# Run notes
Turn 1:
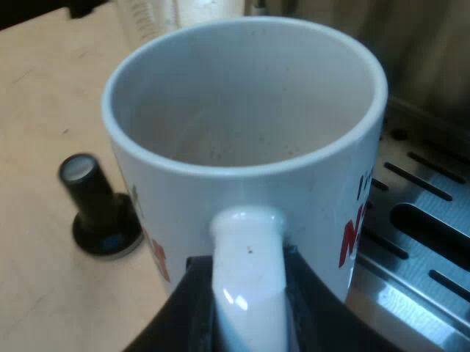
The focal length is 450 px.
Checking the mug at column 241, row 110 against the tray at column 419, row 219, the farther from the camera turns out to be the tray.
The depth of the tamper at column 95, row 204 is 0.283 metres.
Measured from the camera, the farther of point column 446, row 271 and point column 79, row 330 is point column 79, row 330.
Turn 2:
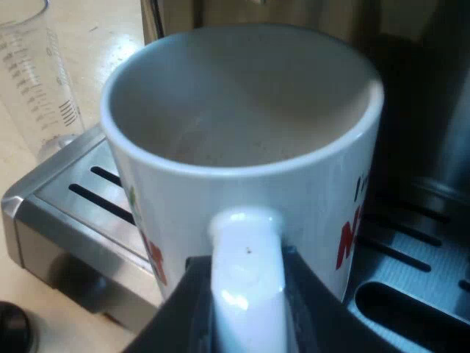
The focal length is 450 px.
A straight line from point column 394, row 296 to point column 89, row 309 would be 0.150 metres long.
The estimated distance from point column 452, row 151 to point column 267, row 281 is 0.148 metres.
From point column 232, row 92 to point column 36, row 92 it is 0.169 metres.
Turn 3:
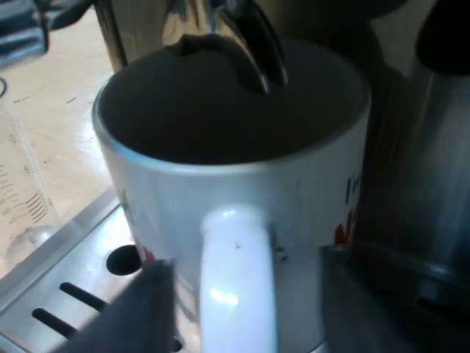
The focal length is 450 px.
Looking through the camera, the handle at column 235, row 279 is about 0.095 metres away.
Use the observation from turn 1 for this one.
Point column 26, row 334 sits 0.279 metres from the camera.
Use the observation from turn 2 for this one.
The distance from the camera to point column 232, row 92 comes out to 0.175 metres.
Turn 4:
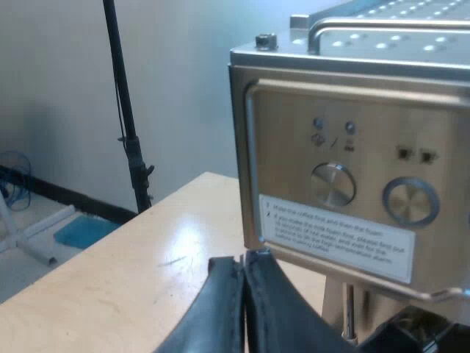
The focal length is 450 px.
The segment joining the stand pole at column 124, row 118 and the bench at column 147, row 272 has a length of 0.740 metres.
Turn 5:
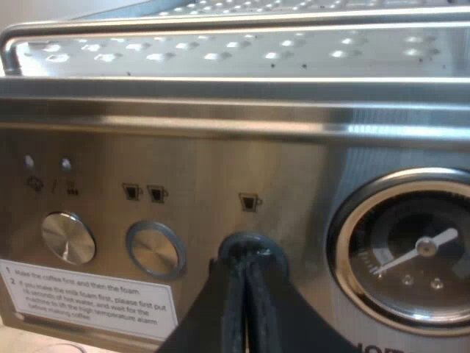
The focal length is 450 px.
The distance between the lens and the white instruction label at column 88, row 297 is 0.150 metres.
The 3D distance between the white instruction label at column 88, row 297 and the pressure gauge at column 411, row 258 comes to 0.102 metres.
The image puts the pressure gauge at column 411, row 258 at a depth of 0.109 metres.
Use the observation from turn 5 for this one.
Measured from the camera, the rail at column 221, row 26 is 0.103 metres away.
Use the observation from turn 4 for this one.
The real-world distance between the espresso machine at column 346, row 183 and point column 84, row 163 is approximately 2.056 metres.
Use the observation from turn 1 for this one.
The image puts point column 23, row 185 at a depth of 0.355 metres.
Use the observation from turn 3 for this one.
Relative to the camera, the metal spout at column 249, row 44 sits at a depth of 0.116 metres.
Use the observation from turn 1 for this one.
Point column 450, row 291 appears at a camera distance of 0.221 metres.
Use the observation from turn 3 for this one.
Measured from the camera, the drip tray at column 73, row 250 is 0.219 metres away.
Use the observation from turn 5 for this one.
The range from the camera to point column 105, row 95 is 0.113 metres.
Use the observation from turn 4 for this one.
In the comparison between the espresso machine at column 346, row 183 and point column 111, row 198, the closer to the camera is the espresso machine at column 346, row 183.
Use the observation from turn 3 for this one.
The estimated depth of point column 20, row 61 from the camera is 0.086 metres.
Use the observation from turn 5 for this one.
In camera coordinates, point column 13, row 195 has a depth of 0.139 metres.
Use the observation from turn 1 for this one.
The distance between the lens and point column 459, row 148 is 0.276 metres.
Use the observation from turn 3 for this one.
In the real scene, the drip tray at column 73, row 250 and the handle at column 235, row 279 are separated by 0.148 metres, point to point.
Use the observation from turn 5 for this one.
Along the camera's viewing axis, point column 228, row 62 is 0.117 metres out.
